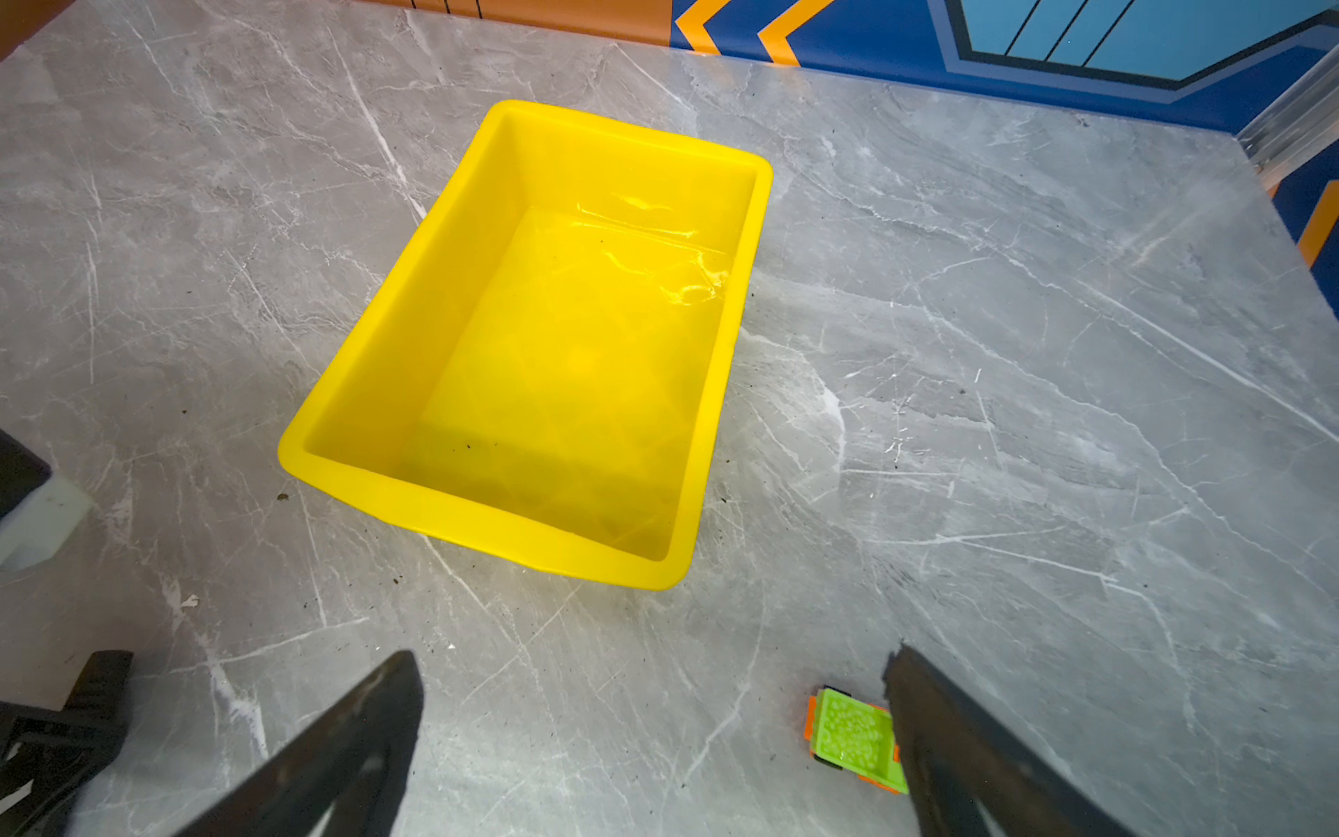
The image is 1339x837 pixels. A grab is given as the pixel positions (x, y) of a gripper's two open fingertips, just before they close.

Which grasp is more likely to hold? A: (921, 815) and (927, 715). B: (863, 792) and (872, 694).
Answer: B

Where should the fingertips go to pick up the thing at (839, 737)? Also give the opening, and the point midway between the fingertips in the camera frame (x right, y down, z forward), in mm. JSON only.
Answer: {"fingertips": [[830, 793], [845, 671]], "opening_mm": 48, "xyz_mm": [86, 140, 222]}

